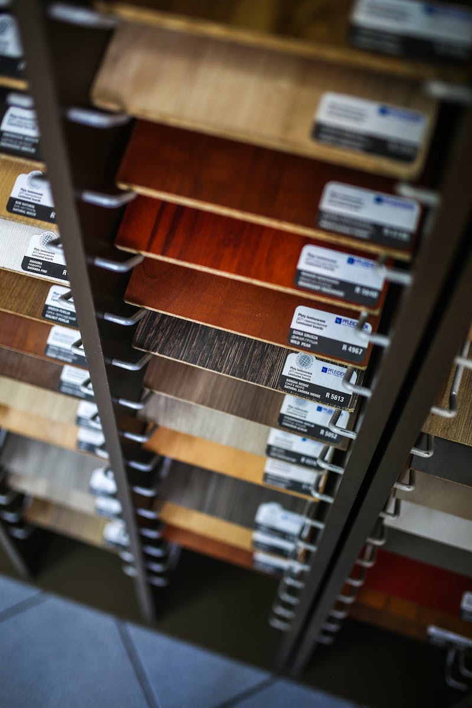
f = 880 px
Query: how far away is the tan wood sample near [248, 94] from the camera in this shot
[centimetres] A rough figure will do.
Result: ~71 cm
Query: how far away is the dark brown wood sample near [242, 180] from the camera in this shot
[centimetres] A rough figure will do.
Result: ~78 cm
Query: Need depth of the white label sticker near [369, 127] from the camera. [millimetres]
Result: ~705 mm
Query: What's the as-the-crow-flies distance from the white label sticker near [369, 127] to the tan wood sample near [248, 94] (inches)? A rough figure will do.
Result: ~4 in
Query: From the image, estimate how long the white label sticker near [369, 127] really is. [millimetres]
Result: ~88 mm
